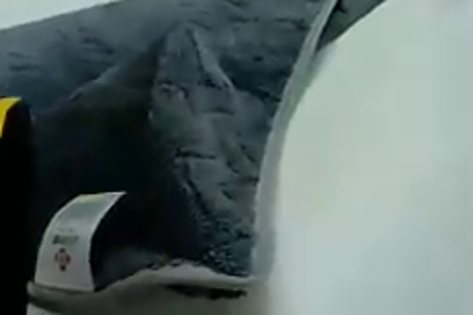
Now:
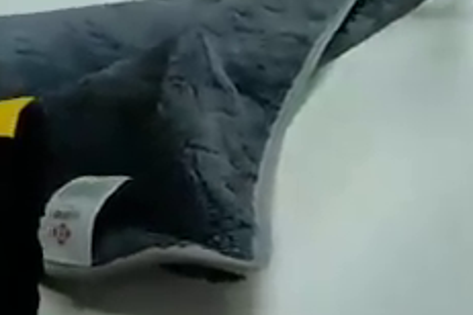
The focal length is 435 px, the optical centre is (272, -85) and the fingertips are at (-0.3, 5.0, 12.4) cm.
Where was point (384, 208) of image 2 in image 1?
[396, 198]
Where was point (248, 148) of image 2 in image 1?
[247, 148]
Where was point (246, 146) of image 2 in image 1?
[245, 146]
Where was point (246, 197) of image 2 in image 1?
[246, 203]
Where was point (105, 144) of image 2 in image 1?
[98, 157]
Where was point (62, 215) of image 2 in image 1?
[61, 240]
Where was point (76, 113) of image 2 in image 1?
[68, 128]
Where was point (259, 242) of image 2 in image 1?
[258, 251]
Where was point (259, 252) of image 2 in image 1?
[258, 263]
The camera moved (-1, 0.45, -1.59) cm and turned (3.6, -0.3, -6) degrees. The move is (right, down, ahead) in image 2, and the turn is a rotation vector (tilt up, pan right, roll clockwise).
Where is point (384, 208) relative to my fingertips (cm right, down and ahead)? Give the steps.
Match in image 1: (396, 198)
Lens distortion: large, but it mostly cancels out here
Corrected for the turn = (396, 198) rotated by (-3.6, 0.3, 6) degrees = (371, 251)
Disparity in y = 251 - 208 = 43 px
Pixels from centre = 251 - (-85) = 336 px
Depth = (focal length * move down - pixels from centre * move ahead) / disparity = (435 * 0.45 - 336 * (-1.59)) / 43 = (195.75 - (-534.24)) / 43 = 729.99 / 43 = 17.0 cm
Right of the camera: about 5.4 cm
Down from the camera: about 14.1 cm
Offset = (right, down, depth) - fingertips = (5.4, 14.1, 17.0) - (-0.3, 5.0, 12.4) = (5.7, 9.1, 4.6) cm
Would closing now pinch that exact spot? no
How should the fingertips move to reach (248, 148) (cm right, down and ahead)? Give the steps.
Match in image 1: (247, 148)
Lens distortion: large, but it mostly cancels out here
Corrected for the turn = (247, 148) rotated by (-3.6, 0.3, 6) degrees = (222, 180)
Disparity in y = 180 - 148 = 32 px
Pixels from centre = 180 - (-85) = 265 px
Depth = (focal length * move down - pixels from centre * move ahead) / disparity = (435 * 0.45 - 265 * (-1.59)) / 32 = (195.75 - (-421.35)) / 32 = 617.1 / 32 = 19.3 cm
Right of the camera: about -1.2 cm
Down from the camera: about 11.5 cm
Offset = (right, down, depth) - fingertips = (-1.2, 11.5, 19.3) - (-0.3, 5.0, 12.4) = (-0.9, 6.5, 6.9) cm
Would closing now pinch that exact spot? no
